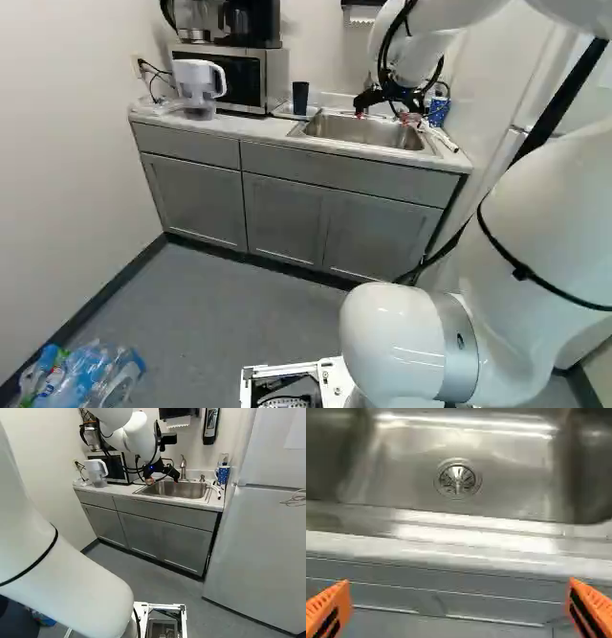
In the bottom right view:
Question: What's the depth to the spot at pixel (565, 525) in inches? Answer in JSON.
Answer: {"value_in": 13.9}

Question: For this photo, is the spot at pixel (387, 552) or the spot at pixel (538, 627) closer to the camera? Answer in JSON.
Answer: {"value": "spot at pixel (387, 552)"}

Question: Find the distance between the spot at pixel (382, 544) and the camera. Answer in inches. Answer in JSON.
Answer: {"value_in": 13.8}

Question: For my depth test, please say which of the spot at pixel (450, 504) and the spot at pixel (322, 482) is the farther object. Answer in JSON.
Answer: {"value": "spot at pixel (450, 504)"}

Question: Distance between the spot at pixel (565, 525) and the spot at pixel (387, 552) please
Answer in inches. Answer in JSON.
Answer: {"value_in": 9.0}

